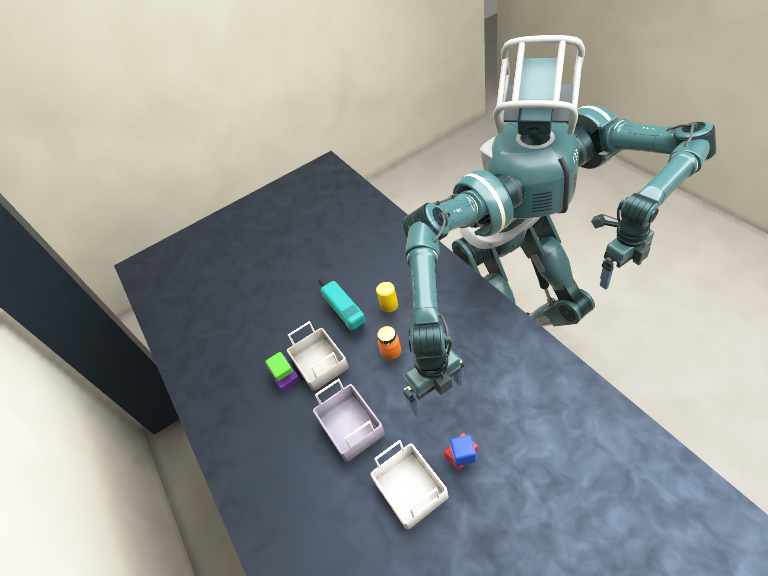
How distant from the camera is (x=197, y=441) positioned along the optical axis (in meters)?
1.35

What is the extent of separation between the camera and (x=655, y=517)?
1061mm

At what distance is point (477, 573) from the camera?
1048 mm

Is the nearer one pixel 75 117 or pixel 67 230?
pixel 75 117

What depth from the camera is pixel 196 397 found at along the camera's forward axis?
1440mm

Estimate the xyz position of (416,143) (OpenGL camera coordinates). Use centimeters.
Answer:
(21.8, 96.9, -340.6)

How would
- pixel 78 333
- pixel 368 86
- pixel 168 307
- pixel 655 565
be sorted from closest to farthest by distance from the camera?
1. pixel 655 565
2. pixel 168 307
3. pixel 78 333
4. pixel 368 86

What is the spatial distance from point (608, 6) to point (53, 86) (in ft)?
8.63

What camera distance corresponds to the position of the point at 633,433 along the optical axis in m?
1.18

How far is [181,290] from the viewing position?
1.73m

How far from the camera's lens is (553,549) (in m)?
1.05

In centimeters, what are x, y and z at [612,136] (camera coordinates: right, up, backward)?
(64.0, 42.4, -142.2)

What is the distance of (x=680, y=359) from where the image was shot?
2.18 metres

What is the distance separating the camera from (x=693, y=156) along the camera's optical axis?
1174 mm

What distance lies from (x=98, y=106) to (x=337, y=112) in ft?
4.02

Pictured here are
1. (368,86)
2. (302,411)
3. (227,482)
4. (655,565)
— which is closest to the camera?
(655,565)

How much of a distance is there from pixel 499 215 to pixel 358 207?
2.190ft

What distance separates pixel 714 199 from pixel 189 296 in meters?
2.63

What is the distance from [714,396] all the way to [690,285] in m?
0.59

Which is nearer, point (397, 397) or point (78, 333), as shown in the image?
point (397, 397)

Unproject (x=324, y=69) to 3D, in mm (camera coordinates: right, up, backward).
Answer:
(-319, 1171, -2721)

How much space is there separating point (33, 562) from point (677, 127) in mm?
1817

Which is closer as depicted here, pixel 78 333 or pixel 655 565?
pixel 655 565
